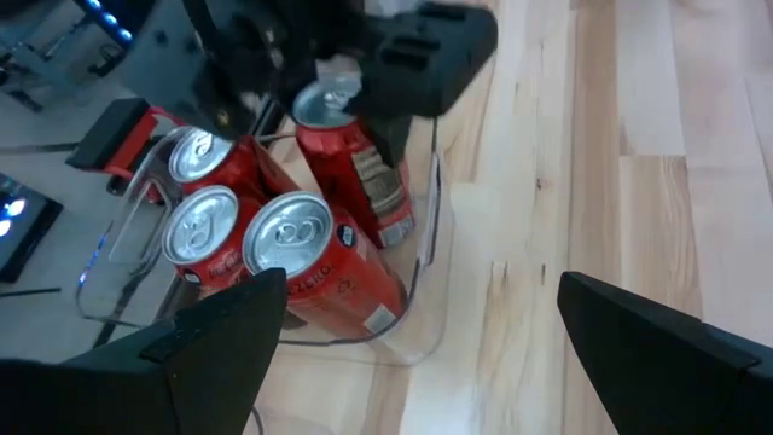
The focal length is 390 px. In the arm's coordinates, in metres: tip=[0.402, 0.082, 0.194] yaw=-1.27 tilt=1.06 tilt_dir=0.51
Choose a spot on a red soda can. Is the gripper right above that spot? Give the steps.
Red soda can: at (364, 185)
Where the gripper would land: (508, 420)
Error right in the image ≈ -0.056 m
Error up in the image ≈ 0.121 m
Image right, in the arm's axes = (cos(yaw), sin(yaw)) = (cos(-1.27), sin(-1.27)) = (0.296, -0.955)
Image up, in the arm's axes = (-sin(yaw), cos(yaw)) = (0.955, 0.296)
Move = error right × image right + error up × image up = -0.056 × (0.296, -0.955) + 0.121 × (0.955, 0.296) = (0.099, 0.089) m
Goal = tip + move = (0.402, 0.082) + (0.099, 0.089) = (0.501, 0.171) m
Length of the move = √(0.099² + 0.089²) = 0.133 m
Lined up (within 0.02 m)? 0.133 ≥ 0.02, so no
